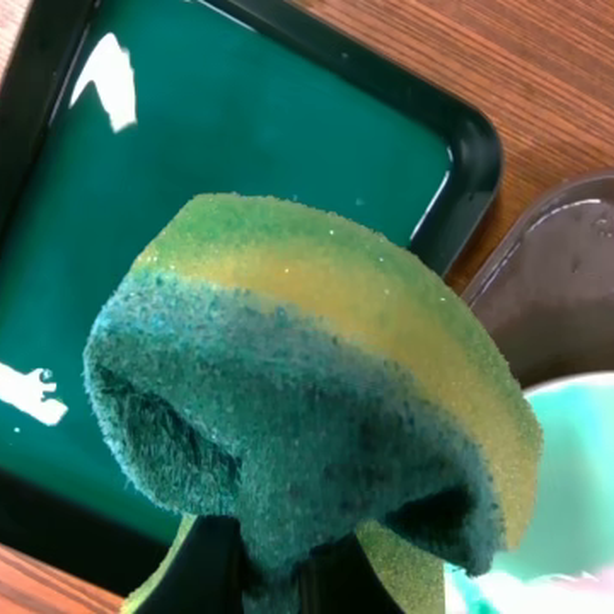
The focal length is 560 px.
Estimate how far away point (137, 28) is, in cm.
23.6
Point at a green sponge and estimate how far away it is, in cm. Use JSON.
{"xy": [311, 406], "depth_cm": 6.9}
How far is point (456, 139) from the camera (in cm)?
23.8
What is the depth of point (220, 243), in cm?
7.7
